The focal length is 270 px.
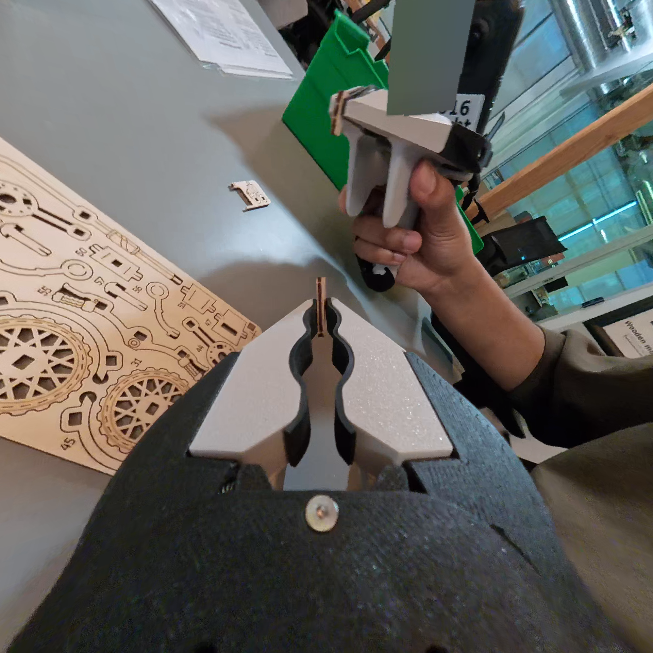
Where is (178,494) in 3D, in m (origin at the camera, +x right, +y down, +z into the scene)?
(-0.031, 0.035, 0.056)

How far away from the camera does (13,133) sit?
0.116 metres

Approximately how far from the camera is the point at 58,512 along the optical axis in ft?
0.274

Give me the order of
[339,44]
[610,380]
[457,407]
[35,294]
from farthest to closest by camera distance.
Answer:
[610,380] > [339,44] > [35,294] > [457,407]

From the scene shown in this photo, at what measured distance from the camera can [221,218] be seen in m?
0.184

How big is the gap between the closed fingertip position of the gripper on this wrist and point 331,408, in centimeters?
7.6

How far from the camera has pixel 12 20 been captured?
5.38 inches

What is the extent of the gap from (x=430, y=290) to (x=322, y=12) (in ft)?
10.824

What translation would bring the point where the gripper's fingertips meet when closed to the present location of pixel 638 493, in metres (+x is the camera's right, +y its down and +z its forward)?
(0.214, 0.129, 0.035)

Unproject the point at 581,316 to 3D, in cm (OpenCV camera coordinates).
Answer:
(236.0, -9.6, 253.3)

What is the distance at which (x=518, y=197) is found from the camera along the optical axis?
229.0cm

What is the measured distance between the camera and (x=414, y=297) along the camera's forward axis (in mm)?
397

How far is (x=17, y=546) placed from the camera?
76 millimetres

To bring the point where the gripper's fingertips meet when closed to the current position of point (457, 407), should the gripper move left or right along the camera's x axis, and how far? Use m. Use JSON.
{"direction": "right", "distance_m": 0.036}

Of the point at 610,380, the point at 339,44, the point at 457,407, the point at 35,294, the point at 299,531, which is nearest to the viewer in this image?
the point at 299,531

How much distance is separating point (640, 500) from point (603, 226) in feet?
19.656

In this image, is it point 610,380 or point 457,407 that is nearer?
point 457,407

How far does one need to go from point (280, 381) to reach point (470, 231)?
345 millimetres

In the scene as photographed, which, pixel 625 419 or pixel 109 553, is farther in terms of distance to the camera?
pixel 625 419

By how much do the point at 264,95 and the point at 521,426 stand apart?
1.785 ft

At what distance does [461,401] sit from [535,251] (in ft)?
7.768

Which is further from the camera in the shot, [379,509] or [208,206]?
[208,206]

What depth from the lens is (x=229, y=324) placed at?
0.497 feet

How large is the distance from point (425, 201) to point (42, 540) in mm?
224

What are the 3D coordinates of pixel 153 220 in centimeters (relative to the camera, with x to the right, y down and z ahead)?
(-9.3, -5.7, 14.7)

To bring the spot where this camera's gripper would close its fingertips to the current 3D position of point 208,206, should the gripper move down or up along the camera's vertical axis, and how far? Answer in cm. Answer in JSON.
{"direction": "up", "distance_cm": 6.4}

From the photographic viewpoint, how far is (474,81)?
7.81 inches
